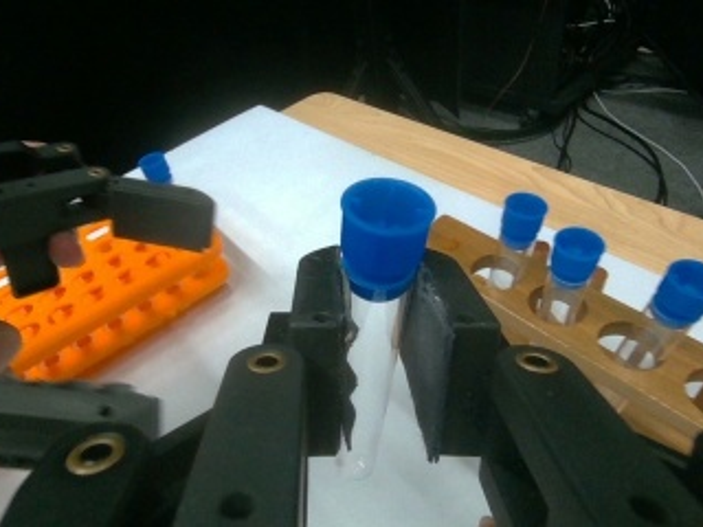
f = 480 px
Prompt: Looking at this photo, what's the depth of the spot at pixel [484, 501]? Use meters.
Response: 0.23 m

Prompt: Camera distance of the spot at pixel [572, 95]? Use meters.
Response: 1.60 m

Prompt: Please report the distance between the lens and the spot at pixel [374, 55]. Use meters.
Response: 1.49 m

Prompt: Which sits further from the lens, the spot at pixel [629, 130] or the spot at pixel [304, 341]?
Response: The spot at pixel [629, 130]

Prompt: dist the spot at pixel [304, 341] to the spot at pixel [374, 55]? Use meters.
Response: 1.57 m

